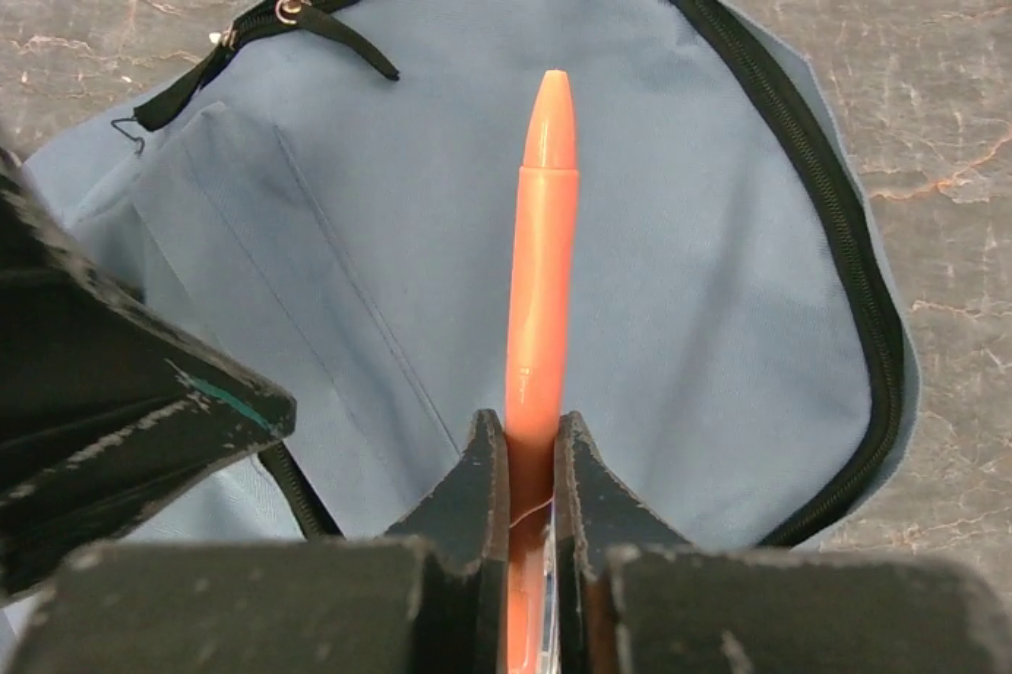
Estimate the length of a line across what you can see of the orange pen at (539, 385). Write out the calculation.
Actual span ≈ 1.1 cm
Opposite edges: (506, 383), (561, 387)
Apparent span = sqrt((561 - 506)^2 + (387 - 383)^2) = 55 px
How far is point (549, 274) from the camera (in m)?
0.116
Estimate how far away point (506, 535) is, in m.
0.079
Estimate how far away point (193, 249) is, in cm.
21.2
